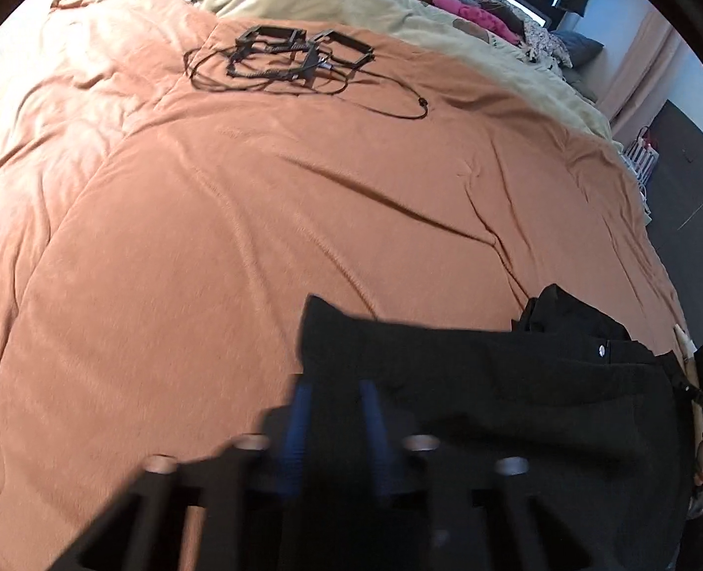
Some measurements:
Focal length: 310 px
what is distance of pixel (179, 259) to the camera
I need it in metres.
0.181 metres

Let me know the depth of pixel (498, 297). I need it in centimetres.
24.6 centimetres

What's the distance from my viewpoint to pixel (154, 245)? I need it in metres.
0.181 metres

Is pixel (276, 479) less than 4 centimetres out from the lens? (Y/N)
N

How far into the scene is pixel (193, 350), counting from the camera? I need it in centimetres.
15.0 centimetres

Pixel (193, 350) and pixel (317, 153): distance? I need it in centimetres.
22.3 centimetres

